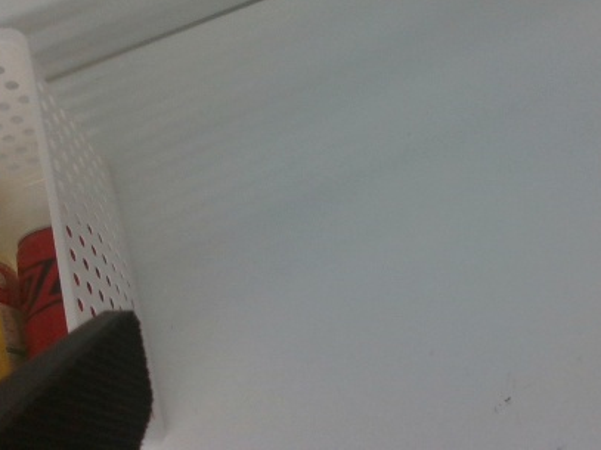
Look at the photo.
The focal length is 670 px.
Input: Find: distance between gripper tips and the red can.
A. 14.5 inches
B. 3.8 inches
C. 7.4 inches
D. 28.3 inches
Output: A. 14.5 inches
